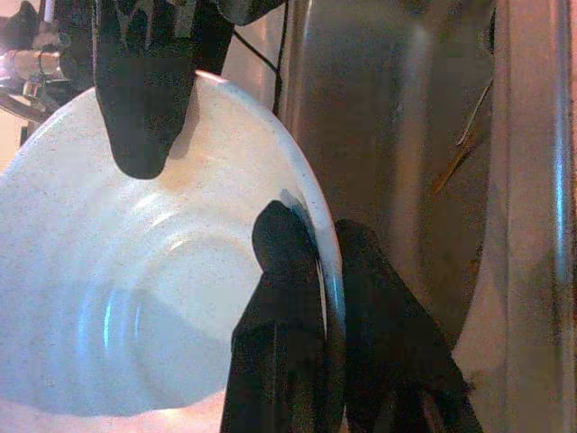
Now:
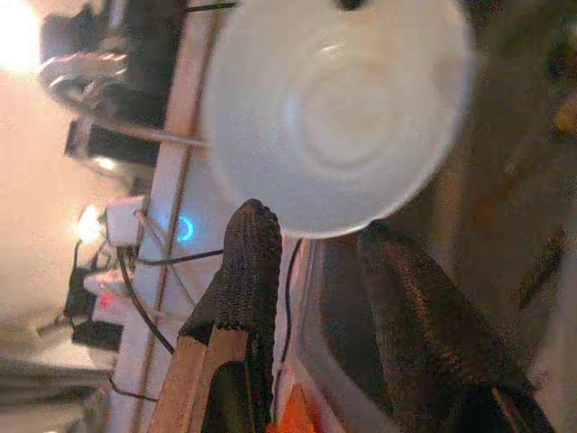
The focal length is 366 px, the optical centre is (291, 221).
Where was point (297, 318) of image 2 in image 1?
hidden
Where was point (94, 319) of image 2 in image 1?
hidden
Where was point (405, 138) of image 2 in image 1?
moved
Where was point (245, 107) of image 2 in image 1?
hidden
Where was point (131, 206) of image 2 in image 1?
hidden
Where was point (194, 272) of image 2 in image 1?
hidden
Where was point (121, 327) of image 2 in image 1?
hidden
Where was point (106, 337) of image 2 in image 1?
hidden
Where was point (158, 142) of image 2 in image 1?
hidden
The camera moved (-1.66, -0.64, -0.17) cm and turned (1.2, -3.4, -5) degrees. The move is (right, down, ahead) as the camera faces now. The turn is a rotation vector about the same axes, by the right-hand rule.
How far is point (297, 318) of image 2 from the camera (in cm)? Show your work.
Same point in image 1: hidden, so can't triangulate
Depth by eye ≈ 52.4 cm
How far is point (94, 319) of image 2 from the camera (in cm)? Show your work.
Same point in image 1: hidden, so can't triangulate
Depth by eye ≈ 56.3 cm
